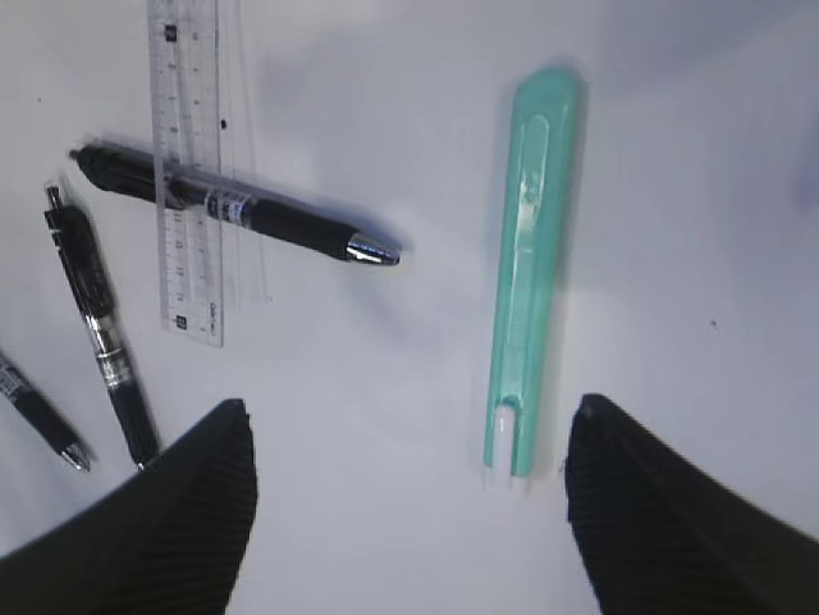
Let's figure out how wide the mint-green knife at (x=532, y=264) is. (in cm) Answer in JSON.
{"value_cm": 1.8}
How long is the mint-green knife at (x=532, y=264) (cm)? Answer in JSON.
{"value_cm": 9.8}
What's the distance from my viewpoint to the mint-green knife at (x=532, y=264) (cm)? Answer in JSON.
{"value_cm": 17.3}
